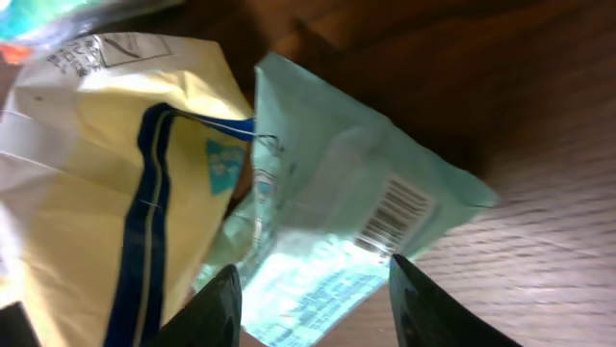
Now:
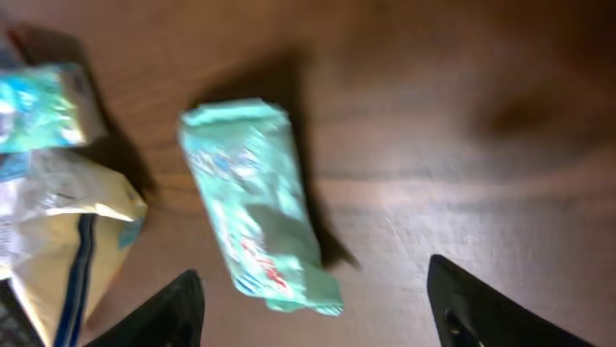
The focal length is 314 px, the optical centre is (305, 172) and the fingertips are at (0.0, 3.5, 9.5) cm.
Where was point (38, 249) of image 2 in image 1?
[60, 154]
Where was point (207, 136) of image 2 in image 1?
out of view
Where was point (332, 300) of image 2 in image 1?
out of view
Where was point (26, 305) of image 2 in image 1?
[20, 280]
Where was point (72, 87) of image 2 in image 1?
out of view
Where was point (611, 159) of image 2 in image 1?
out of view
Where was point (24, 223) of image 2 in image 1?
[31, 91]
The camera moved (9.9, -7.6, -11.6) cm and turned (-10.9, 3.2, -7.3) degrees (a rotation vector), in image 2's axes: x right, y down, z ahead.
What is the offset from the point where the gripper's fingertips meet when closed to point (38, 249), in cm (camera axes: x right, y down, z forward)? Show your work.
In image 1: (60, 154)
Lens distortion: small
Without the rotation = (60, 154) rotated by (10.9, -3.2, 7.3) degrees = (28, 55)
Disparity in y = 55 - 249 = -194 px
Pixels from centre = 55 - 172 = -117 px
Depth = (focal length · move down - pixels from centre · move ahead) / disparity = (314 · (-7.6) - (-117) · (-11.6)) / (-194) = (-2386.4 - 1357.2) / (-194) = -3743.6 / (-194) = 19.3 cm
Right of the camera ≈ -16.7 cm
Down from the camera ≈ 4.8 cm
From the fingertips = (right, down, depth) - fingertips = (-16.7, 4.8, 19.3) - (0.0, 3.5, 9.5) = (-16.7, 1.3, 9.8) cm
If I closed now, would that point be between the fingertips? no
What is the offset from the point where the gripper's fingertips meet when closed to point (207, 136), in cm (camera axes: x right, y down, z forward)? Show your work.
In image 1: out of view, so can't triangulate
Depth by eye ≈ 13.8 cm
Right of the camera = (x - centre x) · depth / focal length = (207 - 305) · 13.8 / 314 = -4.3 cm
Down from the camera = (y - centre y) · depth / focal length = (136 - 172) · 13.8 / 314 = -1.6 cm
From the fingertips = (right, down, depth) - fingertips = (-4.3, -1.6, 13.8) - (0.0, 3.5, 9.5) = (-4.3, -5.1, 4.3) cm
If I closed now, would that point be between the fingertips? no
